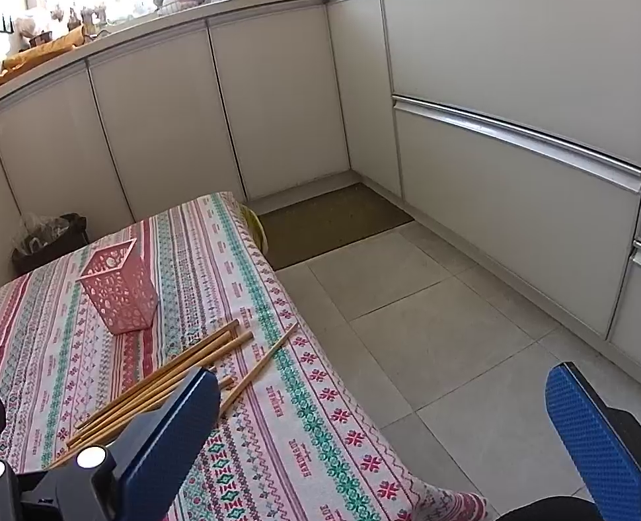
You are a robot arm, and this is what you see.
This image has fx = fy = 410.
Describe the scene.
A table with a patterned, striped cloth stands in what looks like a kitchen, with a pink openwork container and several thin wooden sticks on it. Pale cabinets line the walls above a grey tiled floor, and a dark bin sits beyond the table. Two blue gripper fingers show at the bottom of the view.
Give the depth of the tiled floor near x=444, y=323 relative to the camera. Report lengths in inches.
Roughly 33.2 inches.
The holder near x=117, y=289 is how far from the tiled floor near x=444, y=323, in inches?
Roughly 25.5 inches.
The point near x=158, y=387 is how far from the camera, in inches?
Roughly 16.1 inches.
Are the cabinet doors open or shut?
Shut
Tell me the distance between the camera and pixel x=238, y=461. Report lengths in inches.
Roughly 12.4 inches.
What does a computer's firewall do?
Filters network traffic
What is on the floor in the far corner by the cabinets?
A brown mat
